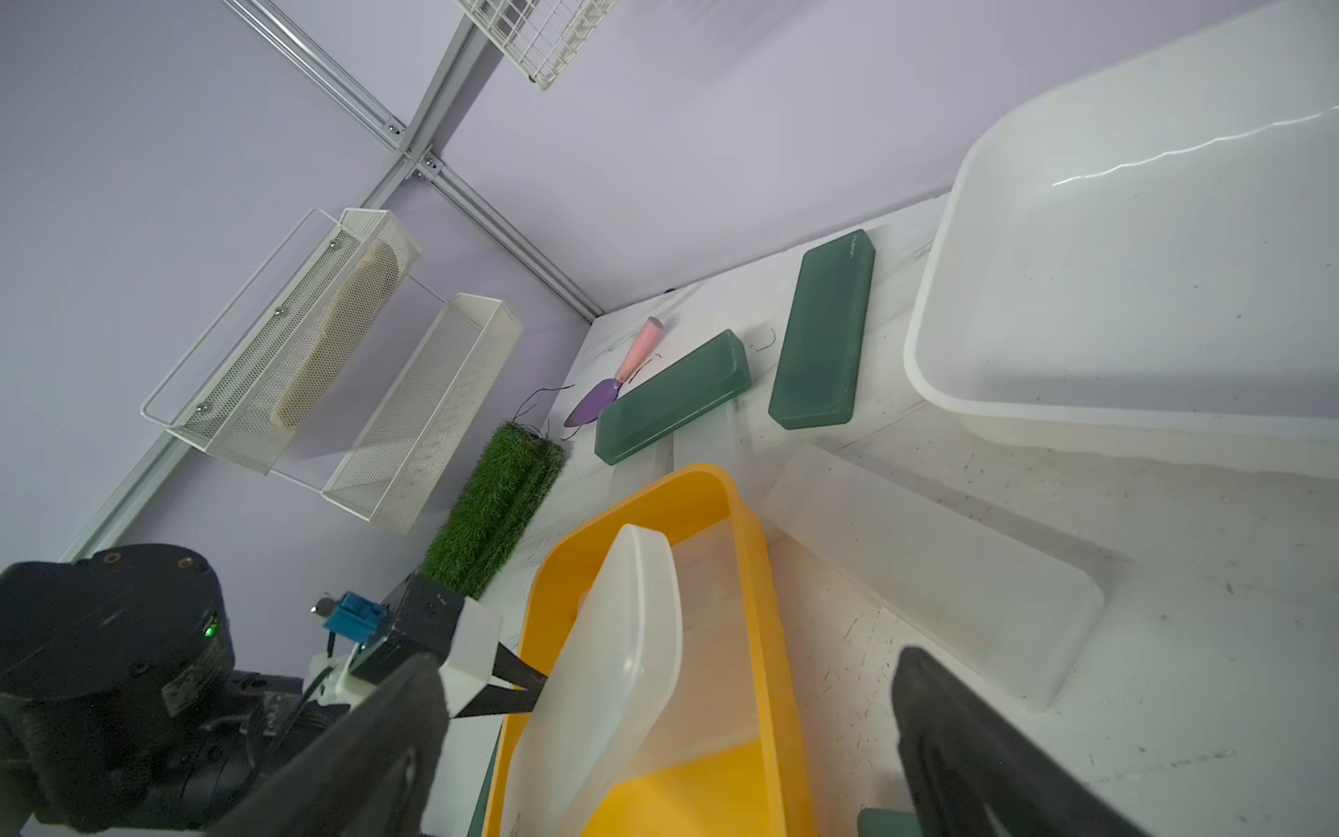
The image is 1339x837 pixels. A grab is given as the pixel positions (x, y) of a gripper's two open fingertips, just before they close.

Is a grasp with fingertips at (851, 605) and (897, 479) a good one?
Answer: Yes

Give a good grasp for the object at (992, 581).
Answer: [[859, 614], [932, 491]]

